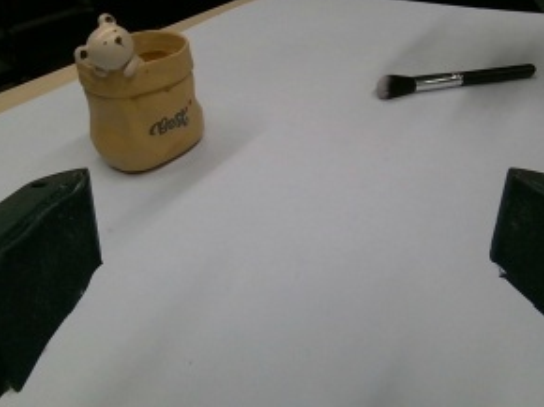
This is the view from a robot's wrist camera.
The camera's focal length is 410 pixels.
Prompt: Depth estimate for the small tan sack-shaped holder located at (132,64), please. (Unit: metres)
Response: 0.250 metres from the camera.

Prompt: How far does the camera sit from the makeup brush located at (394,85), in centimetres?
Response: I'd say 35.8 centimetres.

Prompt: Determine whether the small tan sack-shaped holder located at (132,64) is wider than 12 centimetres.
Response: no

